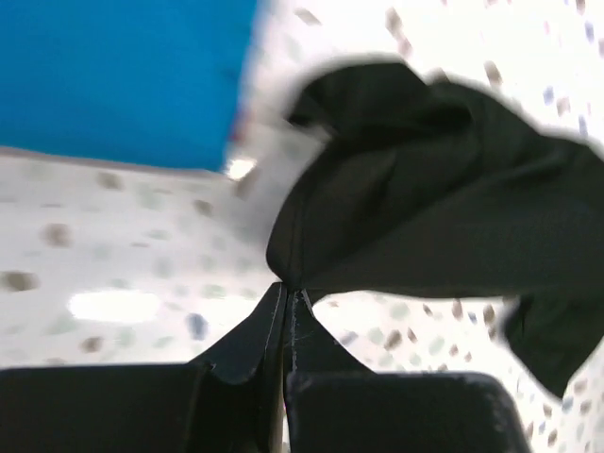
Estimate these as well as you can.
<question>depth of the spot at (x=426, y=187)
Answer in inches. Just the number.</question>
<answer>10.8</answer>
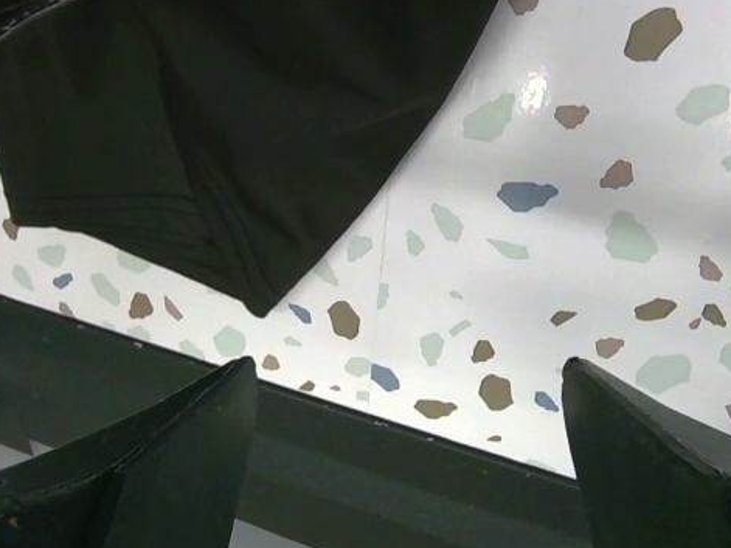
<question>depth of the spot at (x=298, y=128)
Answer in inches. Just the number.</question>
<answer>8.7</answer>
